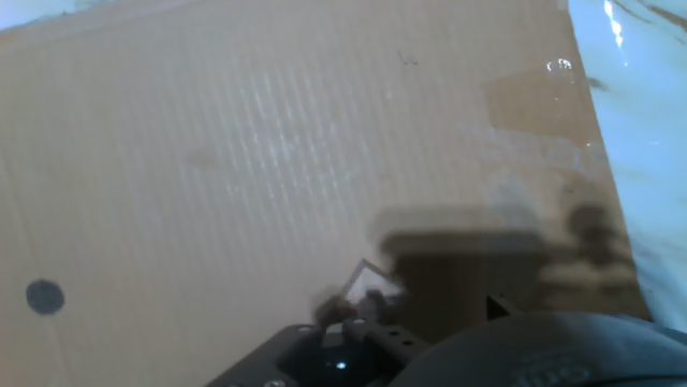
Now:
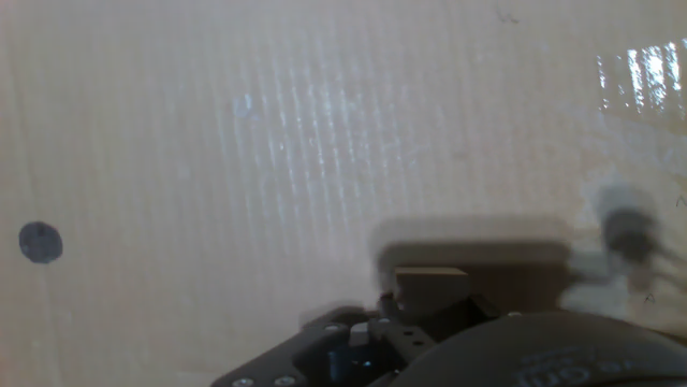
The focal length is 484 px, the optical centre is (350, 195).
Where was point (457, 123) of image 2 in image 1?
[379, 150]
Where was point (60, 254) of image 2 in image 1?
[63, 303]
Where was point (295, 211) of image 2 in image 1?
[256, 239]
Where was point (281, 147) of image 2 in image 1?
[237, 188]
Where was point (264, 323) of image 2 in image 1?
[242, 334]
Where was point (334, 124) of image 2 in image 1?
[278, 163]
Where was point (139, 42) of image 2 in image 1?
[105, 116]
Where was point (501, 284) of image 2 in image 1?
[431, 275]
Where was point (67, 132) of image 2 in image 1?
[53, 199]
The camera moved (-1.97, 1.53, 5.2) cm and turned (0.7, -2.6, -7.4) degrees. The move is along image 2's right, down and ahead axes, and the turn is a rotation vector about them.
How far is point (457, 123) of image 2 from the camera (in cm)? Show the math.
In image 1: (379, 150)
Lens distortion: small
With the camera's turn undone = (379, 150) rotated by (-0.7, 2.6, 7.4) degrees = (406, 161)
Disparity in x = 406 − 457 = -51 px
Pixels from centre = 406 − 350 = 56 px
Depth = (focal length × move right − pixels from centre × move ahead) ÷ disparity = (484 × (-1.97) − 56 × 5.2) ÷ (-51) = (-953.48 − 291.2) ÷ (-51) = -1244.68 ÷ (-51) = 24.4 cm
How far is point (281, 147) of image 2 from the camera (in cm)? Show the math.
In image 1: (237, 188)
Lens distortion: small
With the camera's turn undone = (237, 188) rotated by (-0.7, 2.6, 7.4) degrees = (261, 181)
Disparity in y = 181 − 147 = 34 px
Pixels from centre = 181 − 195 = -14 px
Depth = (focal length × move down − pixels from centre × move ahead) ÷ disparity = (484 × 1.53 − (-14) × 5.2) ÷ 34 = (740.52 − (-72.8)) ÷ 34 = 813.32 ÷ 34 = 23.9 cm
